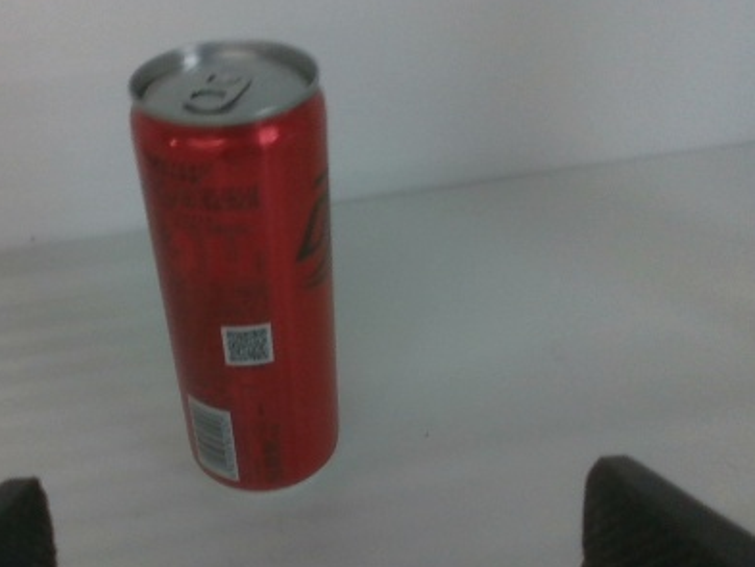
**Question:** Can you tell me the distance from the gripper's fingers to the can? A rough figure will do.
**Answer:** 13 centimetres

